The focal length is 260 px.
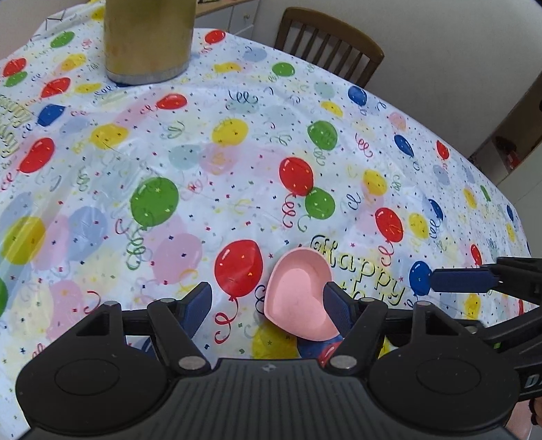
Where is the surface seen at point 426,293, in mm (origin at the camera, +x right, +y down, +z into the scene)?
(172, 81, 240)

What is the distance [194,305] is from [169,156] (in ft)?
0.57

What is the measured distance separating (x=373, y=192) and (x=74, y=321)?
0.33 m

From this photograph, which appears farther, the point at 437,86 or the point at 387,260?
the point at 437,86

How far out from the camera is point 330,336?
0.587 feet

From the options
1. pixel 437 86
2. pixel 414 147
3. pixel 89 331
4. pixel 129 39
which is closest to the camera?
pixel 89 331

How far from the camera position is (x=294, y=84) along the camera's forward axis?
1.239ft

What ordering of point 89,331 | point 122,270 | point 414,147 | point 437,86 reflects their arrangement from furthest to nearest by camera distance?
1. point 437,86
2. point 414,147
3. point 122,270
4. point 89,331

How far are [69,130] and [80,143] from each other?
1.29 inches

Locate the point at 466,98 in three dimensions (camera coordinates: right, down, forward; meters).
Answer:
(0.896, -0.560, 0.828)

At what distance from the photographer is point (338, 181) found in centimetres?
28.0

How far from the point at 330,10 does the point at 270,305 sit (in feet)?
3.59

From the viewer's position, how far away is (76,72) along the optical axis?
0.827 ft

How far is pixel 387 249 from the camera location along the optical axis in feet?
0.83

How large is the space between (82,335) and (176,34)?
1.176 feet

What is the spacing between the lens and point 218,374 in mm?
55

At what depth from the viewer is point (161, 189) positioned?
0.22m

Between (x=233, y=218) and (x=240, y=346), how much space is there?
0.10 meters

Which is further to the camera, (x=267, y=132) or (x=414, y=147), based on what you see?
(x=414, y=147)

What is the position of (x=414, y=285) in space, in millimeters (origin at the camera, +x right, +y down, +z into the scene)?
(156, 70, 241)

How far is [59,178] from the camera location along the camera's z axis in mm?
182

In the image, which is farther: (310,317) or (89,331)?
(310,317)

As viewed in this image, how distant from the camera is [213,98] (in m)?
0.30
